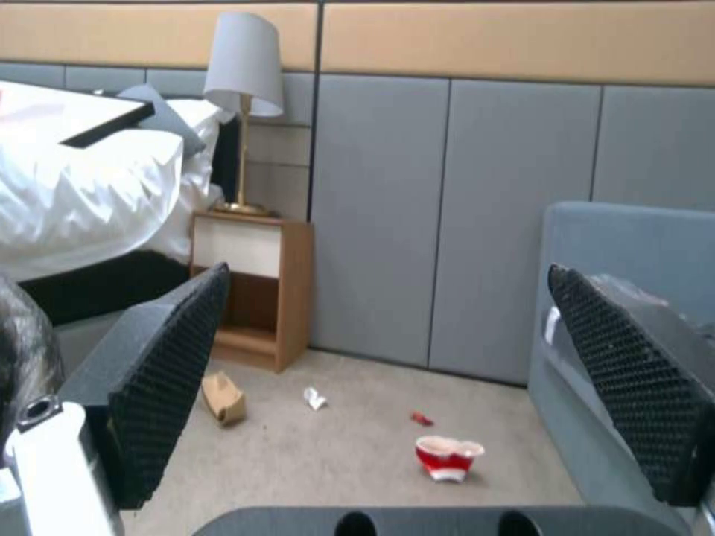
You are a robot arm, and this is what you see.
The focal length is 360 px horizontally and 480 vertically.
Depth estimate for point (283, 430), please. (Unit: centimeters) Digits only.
102.5
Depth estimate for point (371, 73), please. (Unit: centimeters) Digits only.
152.5
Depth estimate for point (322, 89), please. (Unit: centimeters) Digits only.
157.6
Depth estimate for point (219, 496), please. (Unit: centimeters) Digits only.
76.5
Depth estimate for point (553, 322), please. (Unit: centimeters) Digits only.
106.1
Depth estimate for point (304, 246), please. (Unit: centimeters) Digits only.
153.6
